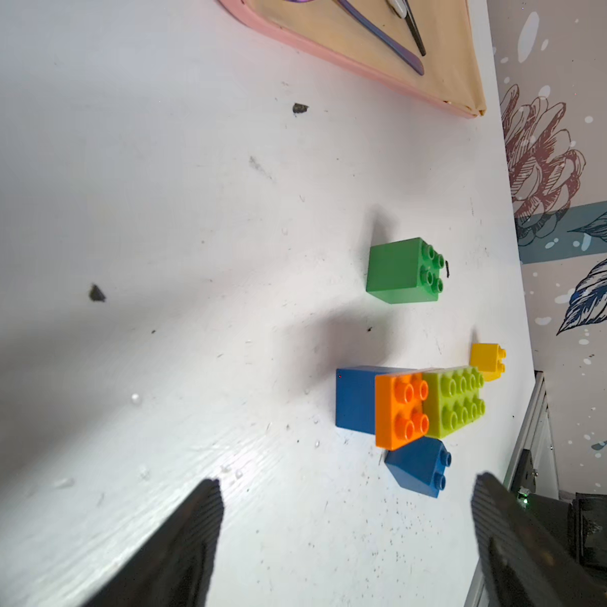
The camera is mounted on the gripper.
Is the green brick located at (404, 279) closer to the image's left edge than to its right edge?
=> no
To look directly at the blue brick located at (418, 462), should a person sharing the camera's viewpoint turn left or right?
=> right
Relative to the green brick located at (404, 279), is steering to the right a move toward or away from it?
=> toward
